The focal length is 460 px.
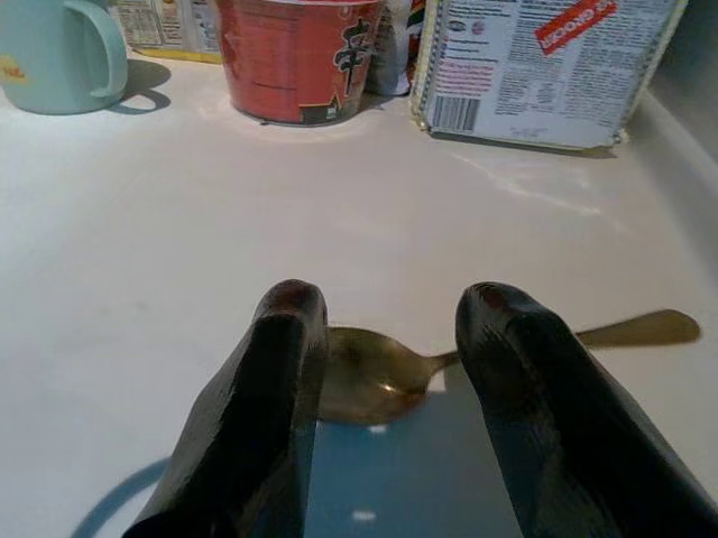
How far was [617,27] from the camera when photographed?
0.261m

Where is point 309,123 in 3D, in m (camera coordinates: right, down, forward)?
(-0.035, -0.100, 0.321)

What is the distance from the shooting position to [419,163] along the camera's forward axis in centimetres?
29.2

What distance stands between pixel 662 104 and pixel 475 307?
30.4 cm

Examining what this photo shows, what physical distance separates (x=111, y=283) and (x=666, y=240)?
0.896ft

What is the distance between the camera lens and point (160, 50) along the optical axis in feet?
1.326

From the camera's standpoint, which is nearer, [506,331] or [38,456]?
[506,331]

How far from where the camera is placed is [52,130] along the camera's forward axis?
0.931 ft

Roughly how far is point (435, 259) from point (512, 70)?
15.1 cm

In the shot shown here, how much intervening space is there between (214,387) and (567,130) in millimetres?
301

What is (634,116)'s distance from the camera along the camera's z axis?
12.68 inches

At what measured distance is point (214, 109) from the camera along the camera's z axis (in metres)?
0.330

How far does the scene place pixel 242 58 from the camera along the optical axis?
0.980 ft

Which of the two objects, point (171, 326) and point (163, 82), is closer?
point (171, 326)

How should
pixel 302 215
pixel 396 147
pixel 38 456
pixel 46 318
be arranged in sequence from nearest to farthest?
pixel 38 456 < pixel 46 318 < pixel 302 215 < pixel 396 147

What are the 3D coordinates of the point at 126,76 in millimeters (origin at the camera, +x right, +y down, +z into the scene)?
(-165, -134, 322)

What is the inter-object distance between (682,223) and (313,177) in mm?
207

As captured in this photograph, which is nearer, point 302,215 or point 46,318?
point 46,318

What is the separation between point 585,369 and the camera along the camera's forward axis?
0.218ft

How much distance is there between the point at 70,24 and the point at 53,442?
0.869 feet

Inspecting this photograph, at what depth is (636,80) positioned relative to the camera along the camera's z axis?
27.6 centimetres

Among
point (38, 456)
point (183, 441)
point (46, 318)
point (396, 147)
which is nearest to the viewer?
point (183, 441)

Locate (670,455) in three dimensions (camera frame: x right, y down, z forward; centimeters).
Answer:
(4.1, 2.5, 5.9)
